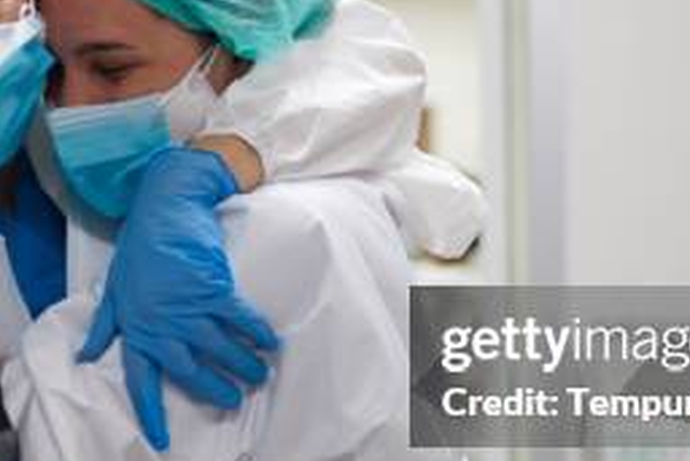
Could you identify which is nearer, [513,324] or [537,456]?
[513,324]

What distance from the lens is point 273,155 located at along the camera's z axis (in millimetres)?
840

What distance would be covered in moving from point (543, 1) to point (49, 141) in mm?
593

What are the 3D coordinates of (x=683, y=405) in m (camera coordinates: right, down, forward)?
(0.27, 0.14, 0.93)

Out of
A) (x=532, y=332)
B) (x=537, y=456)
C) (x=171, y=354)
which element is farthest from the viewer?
(x=537, y=456)

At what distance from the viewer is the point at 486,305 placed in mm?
911

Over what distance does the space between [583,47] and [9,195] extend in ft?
2.16

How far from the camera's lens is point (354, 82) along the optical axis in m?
0.88

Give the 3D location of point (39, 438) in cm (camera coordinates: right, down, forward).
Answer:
(-21, 14, 74)

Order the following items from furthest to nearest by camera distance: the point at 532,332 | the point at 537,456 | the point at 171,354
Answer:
1. the point at 537,456
2. the point at 532,332
3. the point at 171,354

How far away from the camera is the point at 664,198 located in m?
1.25

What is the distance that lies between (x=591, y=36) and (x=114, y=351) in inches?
28.0

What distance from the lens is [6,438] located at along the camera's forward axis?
770 millimetres

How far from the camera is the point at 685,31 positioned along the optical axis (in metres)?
1.25

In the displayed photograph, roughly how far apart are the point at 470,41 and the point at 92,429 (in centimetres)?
408

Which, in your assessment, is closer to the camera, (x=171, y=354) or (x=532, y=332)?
(x=171, y=354)

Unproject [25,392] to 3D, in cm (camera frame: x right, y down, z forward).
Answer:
(-22, 11, 76)

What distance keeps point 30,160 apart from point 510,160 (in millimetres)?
592

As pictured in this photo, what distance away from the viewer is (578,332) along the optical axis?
3.03 ft

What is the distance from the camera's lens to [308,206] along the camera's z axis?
814 mm

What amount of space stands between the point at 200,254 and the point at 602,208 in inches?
24.4

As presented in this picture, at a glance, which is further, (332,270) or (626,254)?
(626,254)

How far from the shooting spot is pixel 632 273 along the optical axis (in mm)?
1233
